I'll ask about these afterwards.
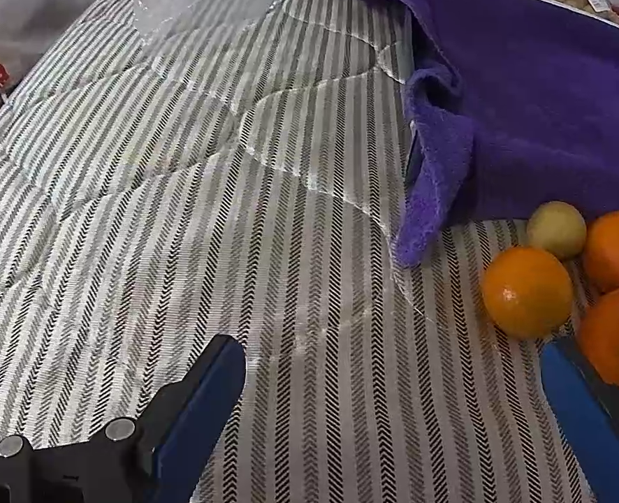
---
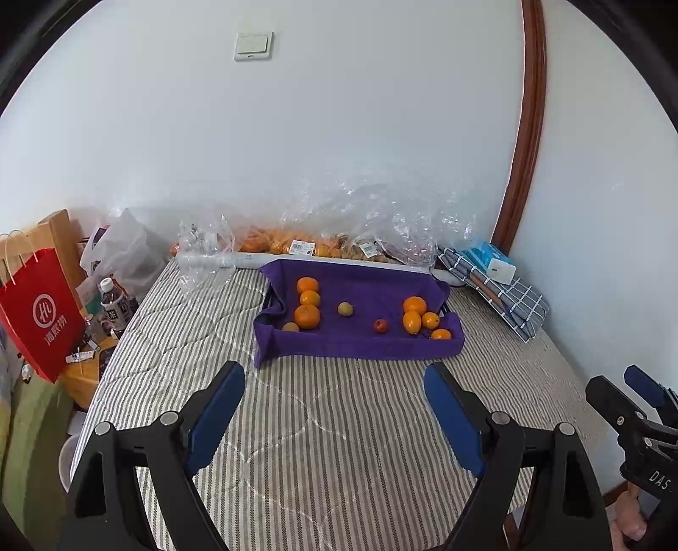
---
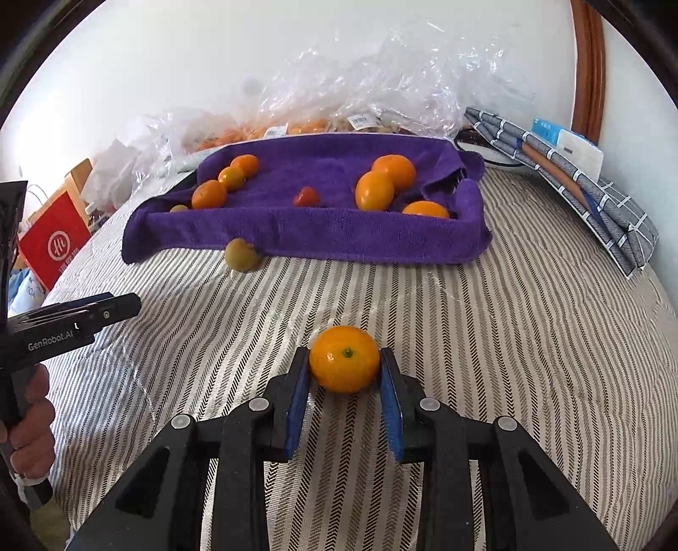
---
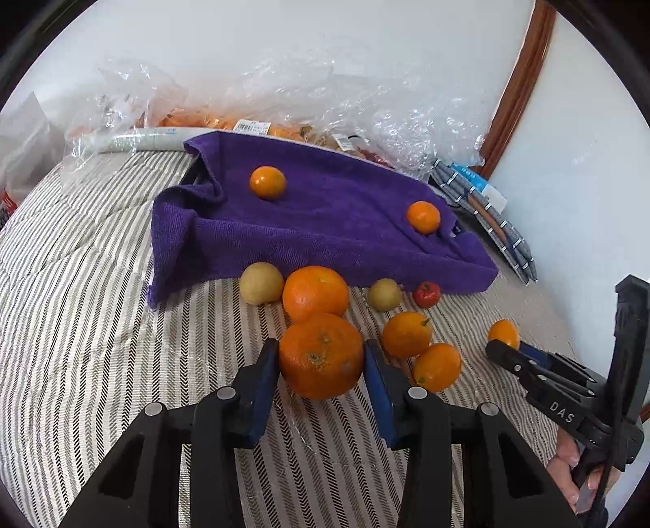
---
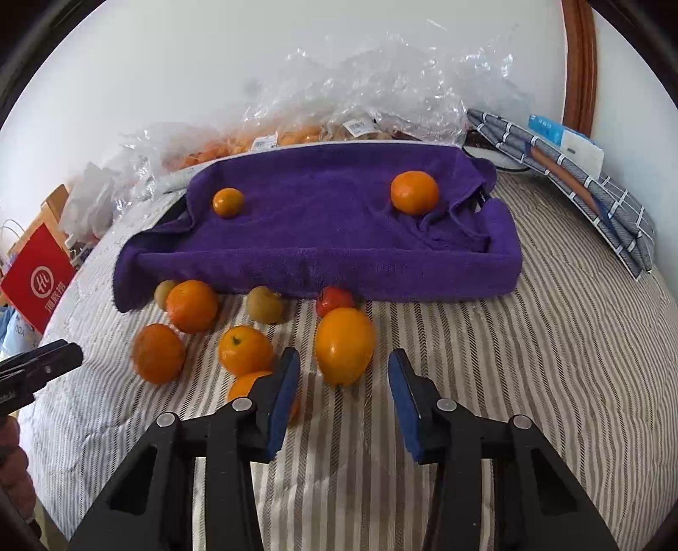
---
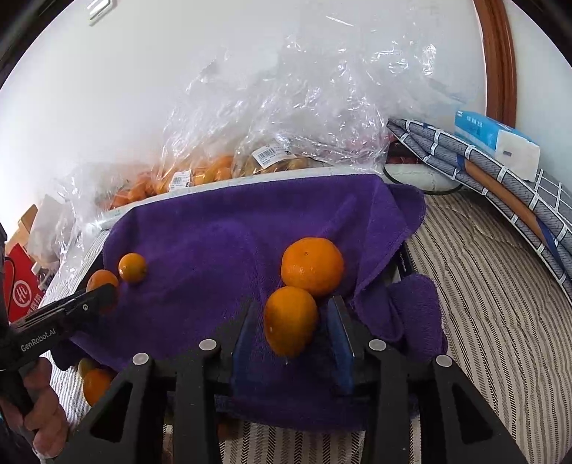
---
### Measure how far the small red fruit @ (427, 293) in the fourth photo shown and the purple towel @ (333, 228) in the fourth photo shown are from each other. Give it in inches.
4.1 inches

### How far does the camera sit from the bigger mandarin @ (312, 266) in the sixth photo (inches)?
5.5 inches

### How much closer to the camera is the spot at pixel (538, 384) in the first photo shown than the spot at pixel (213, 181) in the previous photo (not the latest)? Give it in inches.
6.2 inches

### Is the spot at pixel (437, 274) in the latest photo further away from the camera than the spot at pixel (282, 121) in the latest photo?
Nope

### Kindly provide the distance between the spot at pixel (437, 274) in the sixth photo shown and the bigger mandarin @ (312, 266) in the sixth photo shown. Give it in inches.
4.2 inches

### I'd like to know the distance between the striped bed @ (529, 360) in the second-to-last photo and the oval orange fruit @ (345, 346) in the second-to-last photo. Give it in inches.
4.6 inches

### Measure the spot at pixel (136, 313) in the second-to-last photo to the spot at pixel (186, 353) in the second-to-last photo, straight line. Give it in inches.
3.6 inches

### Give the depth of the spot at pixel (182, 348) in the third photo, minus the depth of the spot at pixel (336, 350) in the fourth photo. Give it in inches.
1.6 inches

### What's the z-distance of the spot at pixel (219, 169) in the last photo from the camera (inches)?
12.8 inches

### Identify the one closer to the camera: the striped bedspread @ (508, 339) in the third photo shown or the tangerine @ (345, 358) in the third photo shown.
The tangerine

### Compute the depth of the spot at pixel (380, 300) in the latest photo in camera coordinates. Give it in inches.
5.1 inches

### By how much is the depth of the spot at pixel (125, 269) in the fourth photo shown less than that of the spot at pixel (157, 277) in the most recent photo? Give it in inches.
2.8 inches

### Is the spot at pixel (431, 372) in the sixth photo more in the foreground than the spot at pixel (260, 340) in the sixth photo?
Yep

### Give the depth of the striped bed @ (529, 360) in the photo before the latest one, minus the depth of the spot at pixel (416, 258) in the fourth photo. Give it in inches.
-2.3 inches

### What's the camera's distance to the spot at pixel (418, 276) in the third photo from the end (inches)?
7.8 inches

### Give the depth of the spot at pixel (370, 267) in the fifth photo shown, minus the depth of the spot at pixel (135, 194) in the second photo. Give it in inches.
-14.9 inches

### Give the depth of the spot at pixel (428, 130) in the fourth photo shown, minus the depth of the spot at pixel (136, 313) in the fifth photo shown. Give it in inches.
6.2 inches

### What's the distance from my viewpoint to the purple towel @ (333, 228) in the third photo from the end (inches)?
9.1 inches

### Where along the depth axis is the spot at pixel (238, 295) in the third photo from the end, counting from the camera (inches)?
6.0 inches

